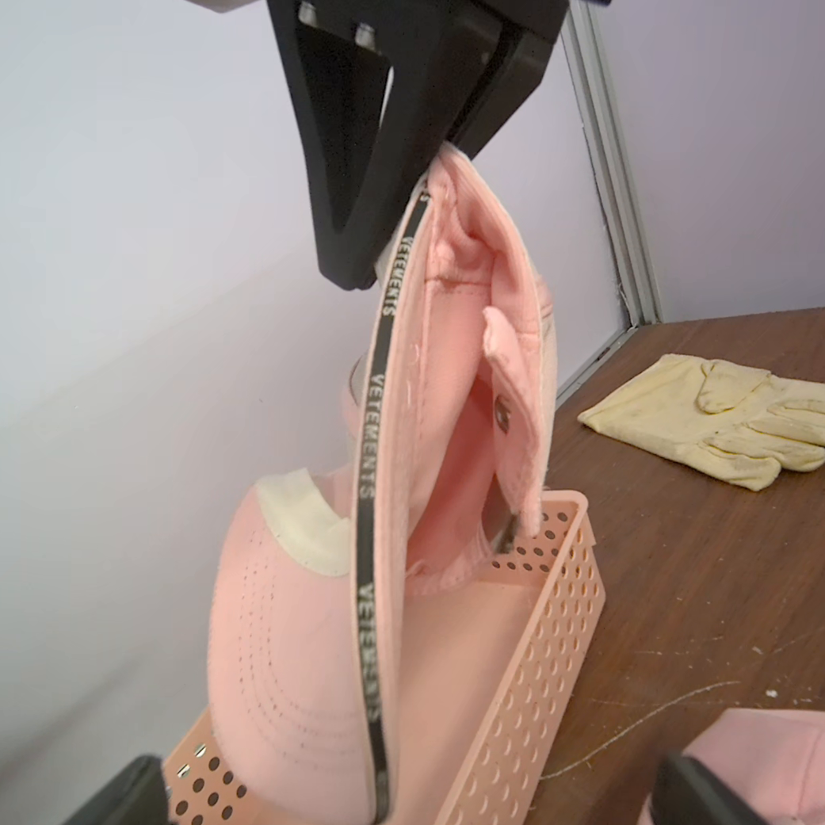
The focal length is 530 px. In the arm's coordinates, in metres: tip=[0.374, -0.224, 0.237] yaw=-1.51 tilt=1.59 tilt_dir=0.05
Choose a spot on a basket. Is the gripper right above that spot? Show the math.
Basket: at (504, 723)
Spot straight below the gripper: below the image
Error right in the image ~ -0.015 m
Error up in the image ~ 0.126 m
Image right, in the arm's axes = (cos(yaw), sin(yaw)) = (cos(-1.51), sin(-1.51)) = (0.061, -0.998)
Image up, in the arm's axes = (-sin(yaw), cos(yaw)) = (0.998, 0.061)
Move = error right * image right + error up * image up = -0.015 * (0.061, -0.998) + 0.126 * (0.998, 0.061) = (0.125, 0.023) m
Goal = tip + move = (0.374, -0.224) + (0.125, 0.023) = (0.499, -0.201) m
Length of the move = sqrt(0.125**2 + 0.023**2) = 0.127 m
Lined up (within 0.02 m)? 0.127 >= 0.02, so no
